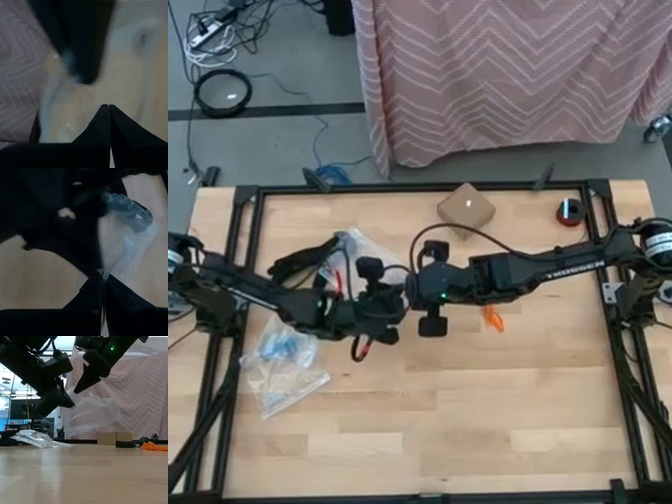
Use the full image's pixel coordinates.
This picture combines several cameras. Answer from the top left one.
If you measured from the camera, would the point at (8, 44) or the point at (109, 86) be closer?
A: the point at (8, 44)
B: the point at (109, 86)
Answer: B
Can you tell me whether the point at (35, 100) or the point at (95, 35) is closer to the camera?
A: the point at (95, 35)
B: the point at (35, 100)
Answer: A
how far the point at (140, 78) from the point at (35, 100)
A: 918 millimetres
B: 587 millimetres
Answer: A
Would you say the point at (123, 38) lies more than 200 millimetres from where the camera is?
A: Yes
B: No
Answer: A
